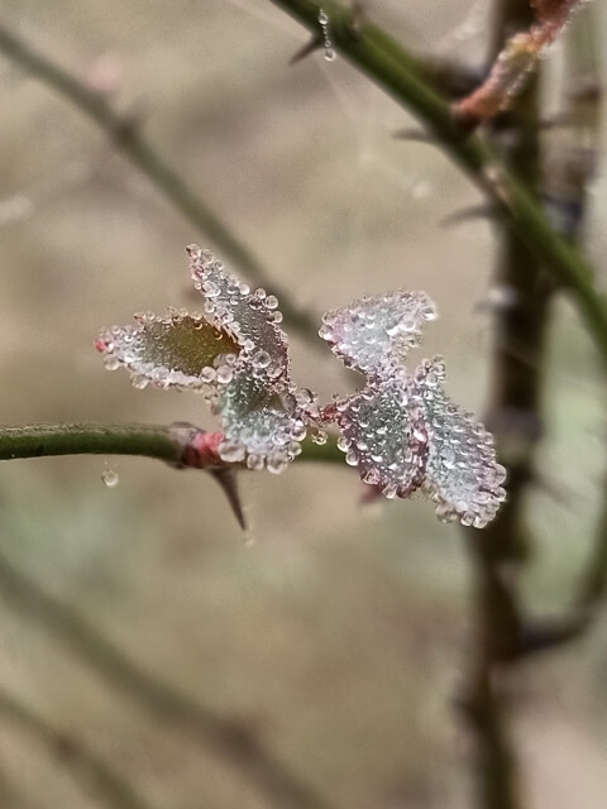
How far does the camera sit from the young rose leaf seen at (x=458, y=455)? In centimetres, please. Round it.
11 cm.
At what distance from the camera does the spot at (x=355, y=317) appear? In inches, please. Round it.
5 in.
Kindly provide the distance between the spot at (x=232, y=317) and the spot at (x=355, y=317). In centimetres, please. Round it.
1 cm.
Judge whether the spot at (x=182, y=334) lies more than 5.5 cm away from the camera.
Yes.
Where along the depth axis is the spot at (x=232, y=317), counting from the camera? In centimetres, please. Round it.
11 cm.
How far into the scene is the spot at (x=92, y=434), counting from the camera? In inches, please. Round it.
5 in.
